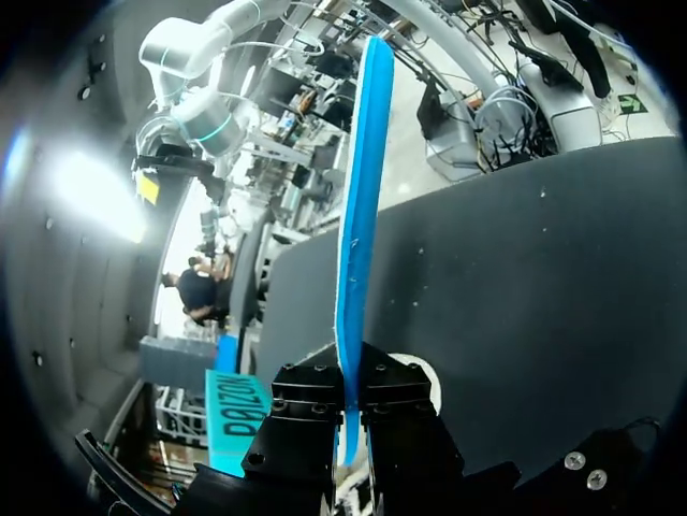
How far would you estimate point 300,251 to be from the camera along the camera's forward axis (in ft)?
1.70

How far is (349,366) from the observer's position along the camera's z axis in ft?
0.27

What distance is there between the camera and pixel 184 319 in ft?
15.01

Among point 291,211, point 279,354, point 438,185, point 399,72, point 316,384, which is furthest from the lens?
point 291,211

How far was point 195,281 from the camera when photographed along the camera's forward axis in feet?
7.32

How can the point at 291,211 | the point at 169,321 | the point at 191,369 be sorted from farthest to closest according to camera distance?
the point at 169,321 → the point at 291,211 → the point at 191,369

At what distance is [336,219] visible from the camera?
6.952 ft

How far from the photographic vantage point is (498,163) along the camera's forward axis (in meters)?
0.74

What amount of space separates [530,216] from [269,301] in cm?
63.9

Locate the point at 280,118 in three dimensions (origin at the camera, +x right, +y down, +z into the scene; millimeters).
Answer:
(-752, -1567, 1996)

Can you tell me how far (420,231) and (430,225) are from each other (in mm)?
14

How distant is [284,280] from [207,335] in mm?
5973

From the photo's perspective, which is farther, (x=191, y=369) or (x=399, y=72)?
(x=399, y=72)

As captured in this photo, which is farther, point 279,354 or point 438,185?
point 438,185

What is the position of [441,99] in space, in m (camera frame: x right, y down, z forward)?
(0.453, -0.820, 0.841)

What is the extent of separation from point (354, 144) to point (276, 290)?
58.2 centimetres

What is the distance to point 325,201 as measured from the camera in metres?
2.35

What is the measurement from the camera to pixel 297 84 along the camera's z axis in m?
1.54

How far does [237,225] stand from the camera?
4399mm

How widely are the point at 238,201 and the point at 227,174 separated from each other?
3.49 m

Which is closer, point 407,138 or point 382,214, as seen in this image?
point 382,214

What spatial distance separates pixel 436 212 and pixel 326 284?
8.25 inches

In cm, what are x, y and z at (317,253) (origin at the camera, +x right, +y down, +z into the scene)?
(-6.3, -2.1, 42.4)
